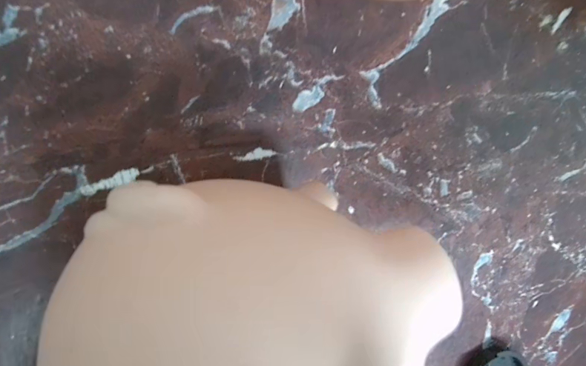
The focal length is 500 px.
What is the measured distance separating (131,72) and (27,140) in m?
0.040

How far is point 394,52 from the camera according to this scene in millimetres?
200

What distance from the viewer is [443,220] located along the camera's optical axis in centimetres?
23.0

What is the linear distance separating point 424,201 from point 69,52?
0.500ft

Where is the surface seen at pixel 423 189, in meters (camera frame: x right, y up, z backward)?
(0.053, -0.002, -0.221)

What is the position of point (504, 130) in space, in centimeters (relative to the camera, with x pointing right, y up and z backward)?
(8.9, 2.1, -23.0)

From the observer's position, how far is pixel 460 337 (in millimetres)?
250

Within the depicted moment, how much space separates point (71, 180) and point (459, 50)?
0.518 ft

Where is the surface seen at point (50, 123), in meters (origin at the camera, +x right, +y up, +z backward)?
(-0.081, 0.018, -0.155)

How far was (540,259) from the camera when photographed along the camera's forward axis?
0.846 ft

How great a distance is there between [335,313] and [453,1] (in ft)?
0.471

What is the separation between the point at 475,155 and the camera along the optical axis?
22.8 centimetres

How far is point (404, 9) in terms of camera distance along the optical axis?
0.648ft

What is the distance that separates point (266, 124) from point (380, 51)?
0.172 feet

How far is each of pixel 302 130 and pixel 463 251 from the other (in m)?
0.098

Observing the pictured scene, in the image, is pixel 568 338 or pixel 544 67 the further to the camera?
pixel 568 338

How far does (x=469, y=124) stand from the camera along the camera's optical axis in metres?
0.223

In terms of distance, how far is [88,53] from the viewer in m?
0.155

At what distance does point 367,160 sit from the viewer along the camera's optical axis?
8.14 inches

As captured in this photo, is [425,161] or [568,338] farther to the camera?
[568,338]
